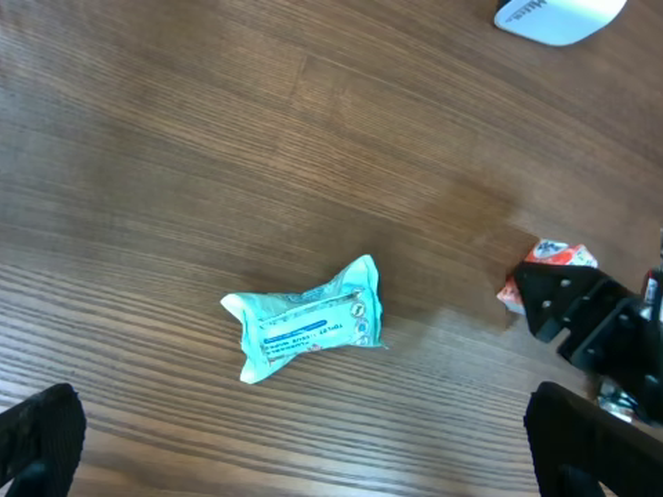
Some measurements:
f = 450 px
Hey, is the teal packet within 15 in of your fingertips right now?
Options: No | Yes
Yes
